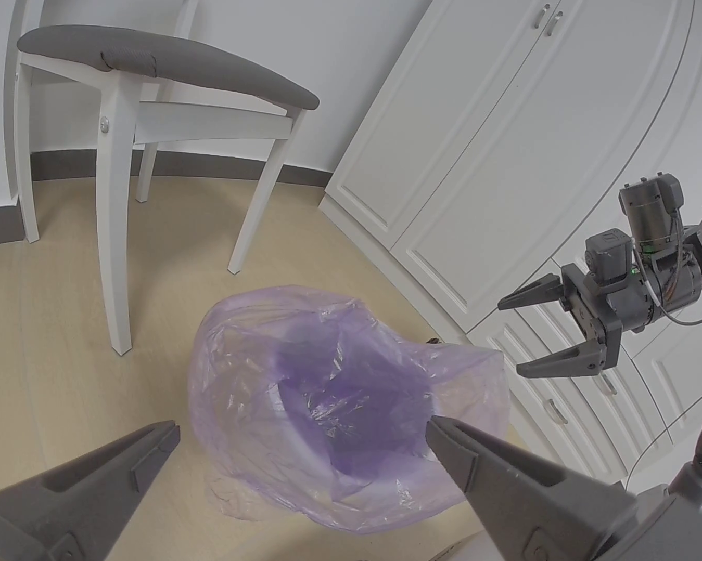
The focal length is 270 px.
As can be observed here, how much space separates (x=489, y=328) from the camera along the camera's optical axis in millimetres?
845

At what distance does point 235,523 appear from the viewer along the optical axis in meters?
0.271

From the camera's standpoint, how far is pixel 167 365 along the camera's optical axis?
378 millimetres

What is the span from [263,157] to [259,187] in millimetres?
643

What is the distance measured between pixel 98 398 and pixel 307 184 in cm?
127.1

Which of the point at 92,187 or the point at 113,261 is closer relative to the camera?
the point at 113,261

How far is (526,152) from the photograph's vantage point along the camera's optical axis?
0.695m

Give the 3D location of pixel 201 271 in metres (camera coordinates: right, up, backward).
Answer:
(-0.348, 0.023, -0.569)

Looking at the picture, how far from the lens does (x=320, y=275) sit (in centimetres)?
82.4

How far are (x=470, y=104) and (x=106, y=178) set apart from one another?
0.956 m

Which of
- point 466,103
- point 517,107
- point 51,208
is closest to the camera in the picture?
point 51,208

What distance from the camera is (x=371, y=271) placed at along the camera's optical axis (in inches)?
40.41

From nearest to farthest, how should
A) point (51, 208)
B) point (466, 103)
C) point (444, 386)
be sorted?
point (444, 386) < point (51, 208) < point (466, 103)

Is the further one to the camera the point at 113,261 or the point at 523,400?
the point at 523,400

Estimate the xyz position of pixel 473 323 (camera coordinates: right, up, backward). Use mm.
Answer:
(411, -137, -874)

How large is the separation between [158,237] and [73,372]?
0.398m

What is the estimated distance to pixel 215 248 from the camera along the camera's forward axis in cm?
65.1

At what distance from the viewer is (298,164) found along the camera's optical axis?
3.924 ft

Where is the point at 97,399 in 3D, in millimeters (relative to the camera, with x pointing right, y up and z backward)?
(-369, -180, -266)

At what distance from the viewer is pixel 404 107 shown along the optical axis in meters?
0.875

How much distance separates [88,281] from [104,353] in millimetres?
176

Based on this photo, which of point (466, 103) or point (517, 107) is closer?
point (517, 107)

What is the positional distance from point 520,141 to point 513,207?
7.73 inches
